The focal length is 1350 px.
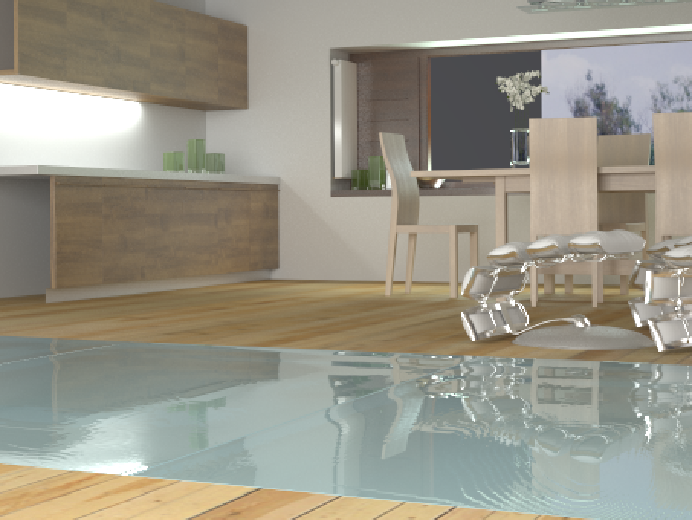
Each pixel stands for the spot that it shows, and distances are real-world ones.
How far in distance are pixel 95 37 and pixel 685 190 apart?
3807mm

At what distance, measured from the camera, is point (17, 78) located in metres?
8.08

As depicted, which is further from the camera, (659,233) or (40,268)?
(40,268)

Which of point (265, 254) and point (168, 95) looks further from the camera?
point (265, 254)

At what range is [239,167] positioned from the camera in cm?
1074

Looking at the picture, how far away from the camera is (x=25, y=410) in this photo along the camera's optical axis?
350cm

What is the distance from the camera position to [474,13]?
9.98 m

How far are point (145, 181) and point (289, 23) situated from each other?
95.0 inches

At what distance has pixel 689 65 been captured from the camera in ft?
32.3

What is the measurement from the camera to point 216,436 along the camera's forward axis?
10.2ft

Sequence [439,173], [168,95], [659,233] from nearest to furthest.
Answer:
[659,233] → [439,173] → [168,95]

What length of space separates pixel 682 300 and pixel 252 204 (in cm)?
553

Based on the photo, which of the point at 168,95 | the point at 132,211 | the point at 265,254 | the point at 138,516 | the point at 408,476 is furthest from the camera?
the point at 265,254

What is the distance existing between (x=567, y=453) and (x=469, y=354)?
2042 millimetres

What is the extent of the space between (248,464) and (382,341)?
106 inches

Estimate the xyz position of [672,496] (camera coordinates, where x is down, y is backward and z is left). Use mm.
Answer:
(420, -2497, -580)

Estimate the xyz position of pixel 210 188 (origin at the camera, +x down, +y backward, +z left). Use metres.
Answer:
(-0.50, -9.55, 0.96)

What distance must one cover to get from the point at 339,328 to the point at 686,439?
307 cm

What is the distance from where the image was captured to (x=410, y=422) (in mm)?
3332

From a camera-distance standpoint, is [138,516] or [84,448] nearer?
[138,516]

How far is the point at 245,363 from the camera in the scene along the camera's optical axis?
4.64 m

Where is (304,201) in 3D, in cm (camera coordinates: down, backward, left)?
(-46, -1054, 32)

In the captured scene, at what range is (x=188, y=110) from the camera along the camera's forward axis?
10.6 meters
